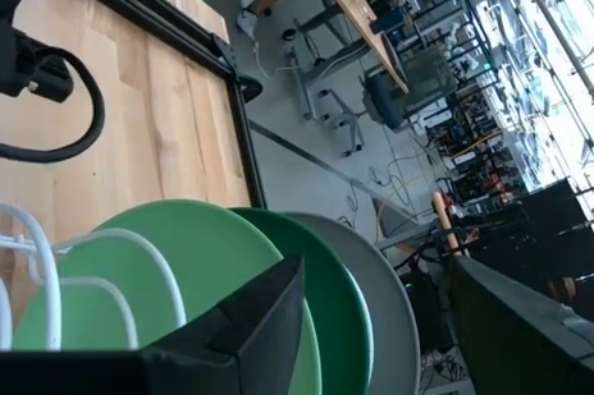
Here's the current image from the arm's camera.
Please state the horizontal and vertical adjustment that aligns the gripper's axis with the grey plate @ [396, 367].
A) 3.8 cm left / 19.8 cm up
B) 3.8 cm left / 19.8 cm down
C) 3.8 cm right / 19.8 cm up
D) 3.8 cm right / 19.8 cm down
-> D
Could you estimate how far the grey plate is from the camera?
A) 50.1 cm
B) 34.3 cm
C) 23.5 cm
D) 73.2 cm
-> B
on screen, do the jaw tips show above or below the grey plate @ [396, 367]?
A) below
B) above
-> B
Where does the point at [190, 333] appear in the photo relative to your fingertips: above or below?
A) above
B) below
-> B
